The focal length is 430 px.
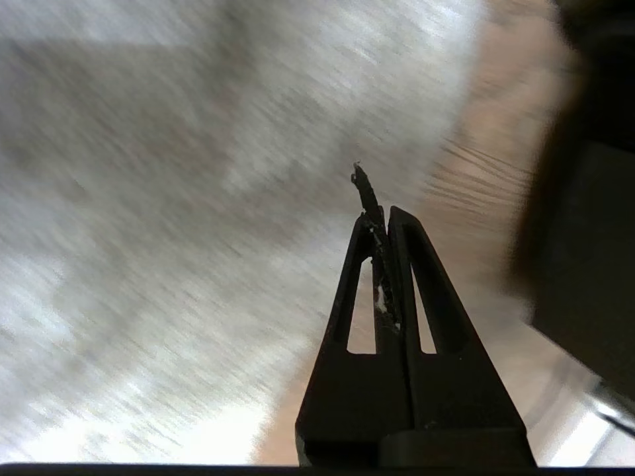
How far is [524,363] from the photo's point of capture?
1.529 feet

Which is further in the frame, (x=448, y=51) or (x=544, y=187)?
(x=544, y=187)

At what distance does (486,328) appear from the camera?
38.3cm

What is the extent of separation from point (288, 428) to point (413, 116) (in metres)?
0.197

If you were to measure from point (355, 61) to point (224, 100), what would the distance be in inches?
2.39

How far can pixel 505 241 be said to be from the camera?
337 millimetres

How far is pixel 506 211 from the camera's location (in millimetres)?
324

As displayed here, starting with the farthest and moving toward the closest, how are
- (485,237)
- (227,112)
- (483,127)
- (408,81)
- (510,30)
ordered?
(485,237), (483,127), (510,30), (408,81), (227,112)

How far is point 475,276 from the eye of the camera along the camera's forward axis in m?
0.331

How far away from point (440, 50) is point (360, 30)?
5.5 cm

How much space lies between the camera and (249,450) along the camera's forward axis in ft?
0.822

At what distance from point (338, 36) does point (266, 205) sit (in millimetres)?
76

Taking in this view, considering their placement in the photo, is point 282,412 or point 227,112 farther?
point 282,412

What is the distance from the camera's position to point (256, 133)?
0.575ft

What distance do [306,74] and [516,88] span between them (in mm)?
159

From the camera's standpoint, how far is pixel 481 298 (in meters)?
0.353

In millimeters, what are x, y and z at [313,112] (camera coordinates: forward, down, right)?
(185, -54, -2)

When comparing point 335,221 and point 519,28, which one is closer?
point 335,221

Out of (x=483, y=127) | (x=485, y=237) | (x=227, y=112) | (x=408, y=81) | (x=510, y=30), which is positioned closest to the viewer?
(x=227, y=112)

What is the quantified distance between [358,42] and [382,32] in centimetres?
1.3

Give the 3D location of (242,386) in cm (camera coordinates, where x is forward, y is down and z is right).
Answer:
(22.9, 7.8, -3.9)

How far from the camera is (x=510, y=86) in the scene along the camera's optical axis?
258 millimetres

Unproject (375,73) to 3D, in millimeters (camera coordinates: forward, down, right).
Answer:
(194, -75, 26)
